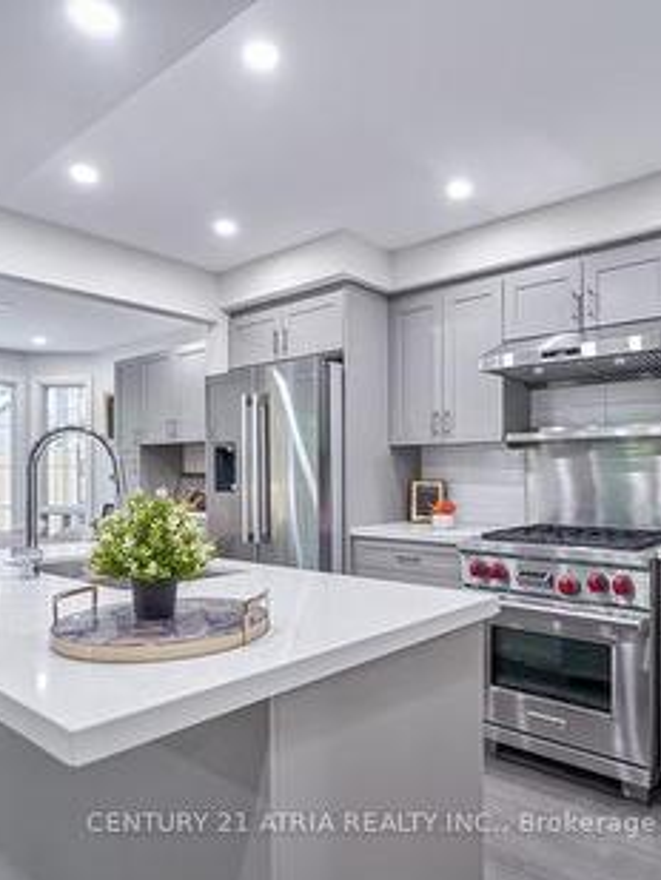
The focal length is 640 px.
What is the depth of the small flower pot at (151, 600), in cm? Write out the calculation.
Opposite edges: (132, 598), (177, 598)
True span ≈ 8.9 cm
Span in the image = 177 - 132 = 45 px
Depth = focal length · true span / span in the image = 640 · 8.9 / 45 = 126.6 cm
